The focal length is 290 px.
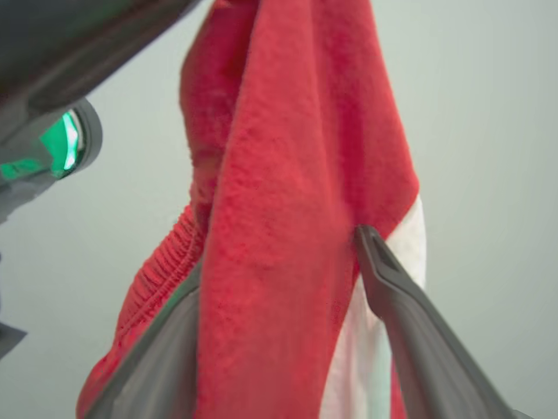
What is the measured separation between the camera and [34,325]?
0.45 metres

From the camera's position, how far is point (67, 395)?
51.4cm

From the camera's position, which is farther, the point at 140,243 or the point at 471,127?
the point at 140,243

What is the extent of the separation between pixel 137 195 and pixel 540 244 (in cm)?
69.4

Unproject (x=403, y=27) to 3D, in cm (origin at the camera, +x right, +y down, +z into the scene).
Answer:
(22.4, -32.9, 50.1)

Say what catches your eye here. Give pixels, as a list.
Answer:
- clothing (277,203)

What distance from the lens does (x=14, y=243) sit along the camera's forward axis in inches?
17.31

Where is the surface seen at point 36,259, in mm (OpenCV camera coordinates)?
(-377, 78, 445)

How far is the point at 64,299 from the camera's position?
477 millimetres

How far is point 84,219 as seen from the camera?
0.47 meters

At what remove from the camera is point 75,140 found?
0.13 m

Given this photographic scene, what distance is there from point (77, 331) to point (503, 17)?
0.86 m

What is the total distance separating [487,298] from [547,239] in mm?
150

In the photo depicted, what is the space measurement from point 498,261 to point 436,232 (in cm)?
11.2

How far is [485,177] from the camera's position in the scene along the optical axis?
0.48 metres

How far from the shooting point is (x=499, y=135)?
450 millimetres

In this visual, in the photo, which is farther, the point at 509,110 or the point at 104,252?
the point at 104,252
